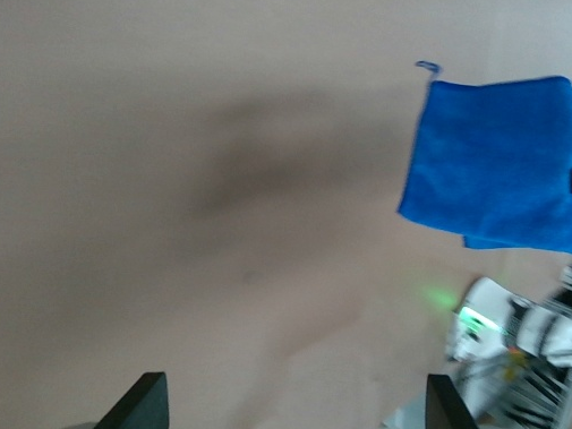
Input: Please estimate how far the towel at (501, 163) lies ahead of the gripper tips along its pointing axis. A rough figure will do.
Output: 8 in in the pointing direction.
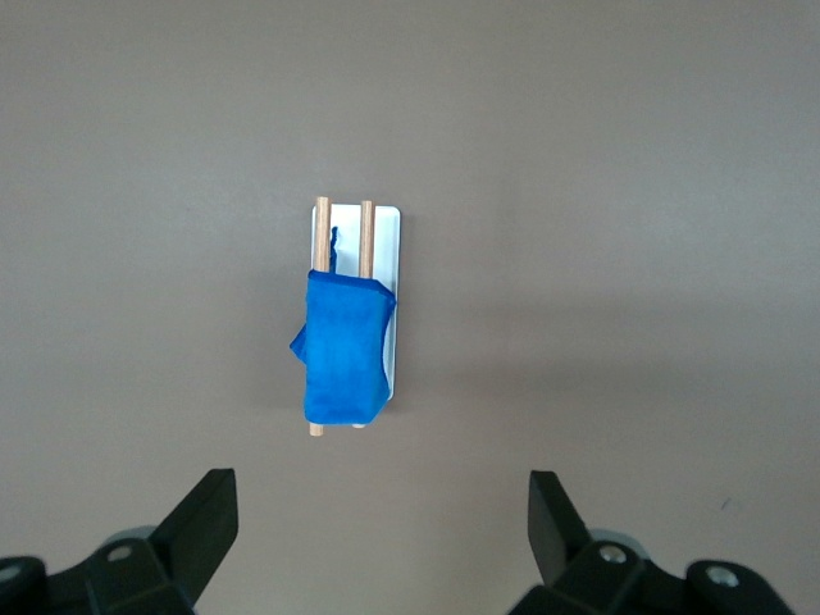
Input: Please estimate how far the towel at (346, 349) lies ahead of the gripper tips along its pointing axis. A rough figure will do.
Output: 14 in in the pointing direction.
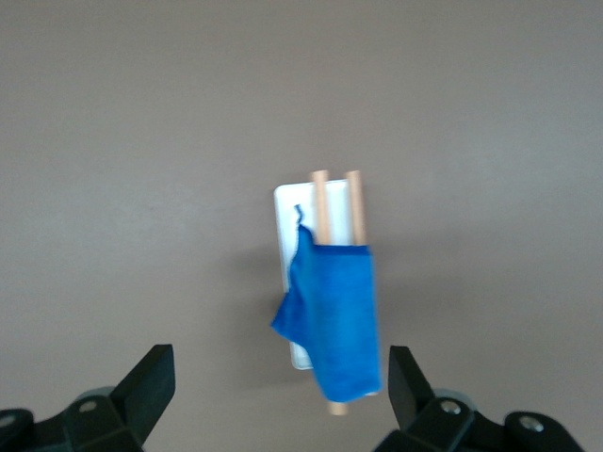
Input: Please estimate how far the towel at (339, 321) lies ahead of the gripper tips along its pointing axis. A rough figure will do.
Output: 8 in in the pointing direction.
